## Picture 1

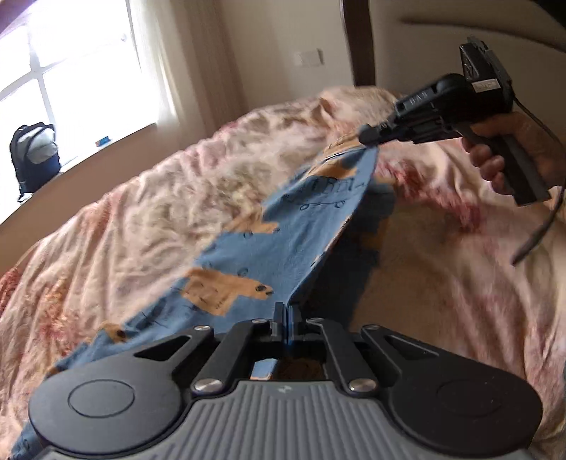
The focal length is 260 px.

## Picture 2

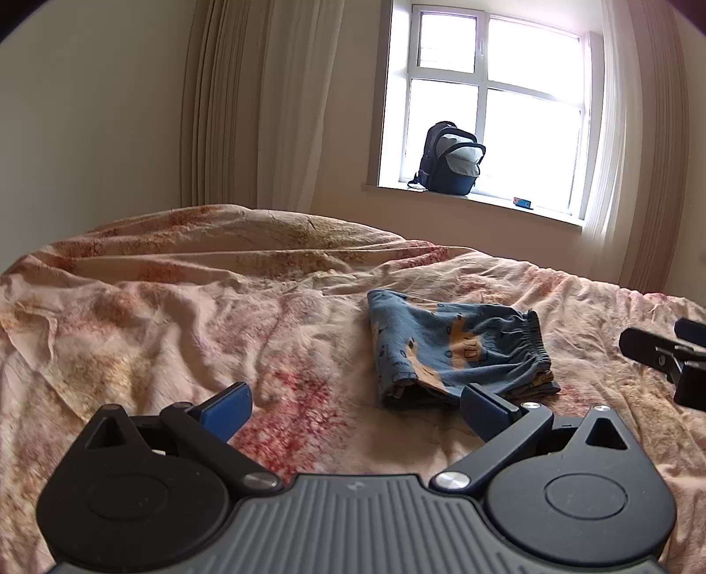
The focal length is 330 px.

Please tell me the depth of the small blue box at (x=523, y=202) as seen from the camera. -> 178.2 cm
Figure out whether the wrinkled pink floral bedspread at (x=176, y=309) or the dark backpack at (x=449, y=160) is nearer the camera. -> the wrinkled pink floral bedspread
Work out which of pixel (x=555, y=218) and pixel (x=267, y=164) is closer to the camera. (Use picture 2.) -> pixel (x=555, y=218)
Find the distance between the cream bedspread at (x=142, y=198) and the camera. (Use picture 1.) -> 40.8 cm
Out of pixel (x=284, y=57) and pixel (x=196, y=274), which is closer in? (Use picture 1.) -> pixel (x=196, y=274)
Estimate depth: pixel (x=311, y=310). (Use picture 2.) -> 44.1 cm
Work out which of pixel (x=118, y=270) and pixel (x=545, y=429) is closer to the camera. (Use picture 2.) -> pixel (x=545, y=429)
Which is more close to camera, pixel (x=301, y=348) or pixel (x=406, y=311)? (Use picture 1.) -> pixel (x=301, y=348)
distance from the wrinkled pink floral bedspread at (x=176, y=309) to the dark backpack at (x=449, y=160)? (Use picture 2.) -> 170.7 cm
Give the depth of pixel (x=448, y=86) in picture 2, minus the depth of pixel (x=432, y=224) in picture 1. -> 177.4 cm
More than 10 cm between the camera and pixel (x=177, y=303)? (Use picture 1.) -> yes
